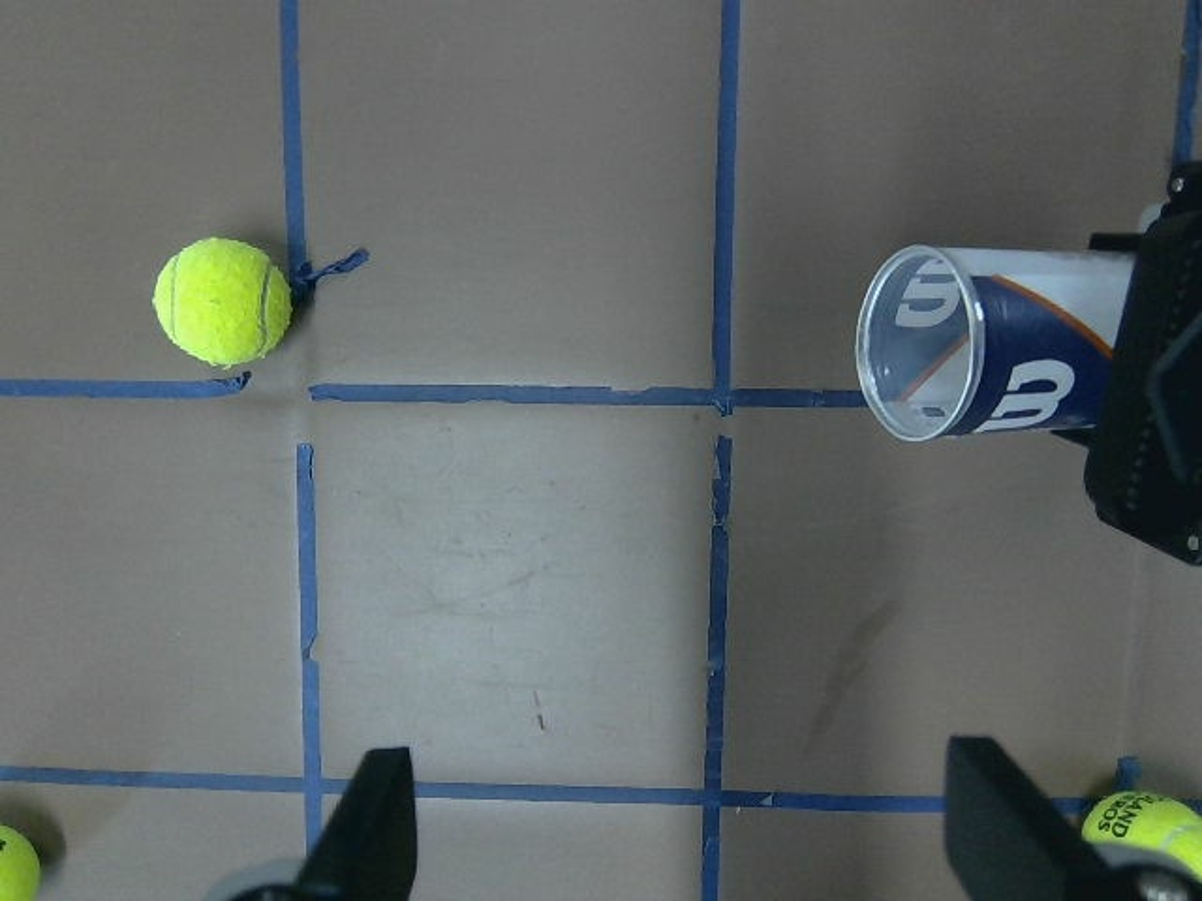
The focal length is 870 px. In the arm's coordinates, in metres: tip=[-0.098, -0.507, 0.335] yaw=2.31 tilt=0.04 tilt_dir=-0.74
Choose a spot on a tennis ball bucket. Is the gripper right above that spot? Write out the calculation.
Tennis ball bucket: pixel (979, 338)
Spot straight below the gripper: (653, 488)
Gap right in the picture: about 0.114 m
Gap up in the picture: about 0.080 m
Picture right, in the arm's axes = (cos(yaw), sin(yaw)) = (cos(2.31), sin(2.31)) = (-0.674, 0.739)
Picture up, in the arm's axes = (-sin(yaw), cos(yaw)) = (-0.739, -0.674)
Move = gap right * picture right + gap up * picture up = 0.114 * (-0.674, 0.739) + 0.080 * (-0.739, -0.674) = (-0.136, 0.030) m
New position = tip + move = (-0.098, -0.507) + (-0.136, 0.030) = (-0.234, -0.477) m
Length of the move = sqrt((-0.136)^2 + 0.030^2) = 0.139 m
Lined up (within 0.02 m)? 0.139 >= 0.02, so no
